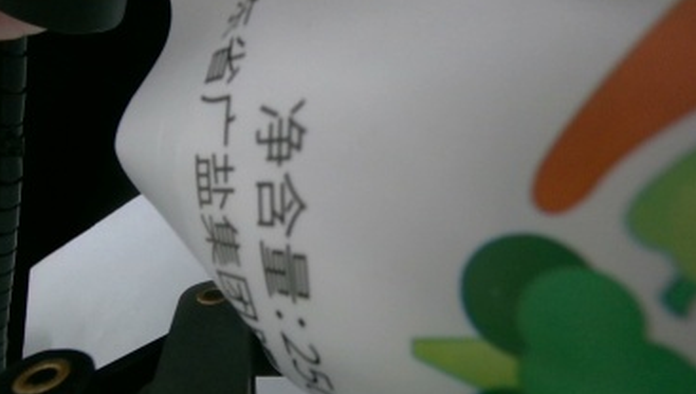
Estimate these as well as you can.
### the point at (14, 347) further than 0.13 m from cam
Yes.

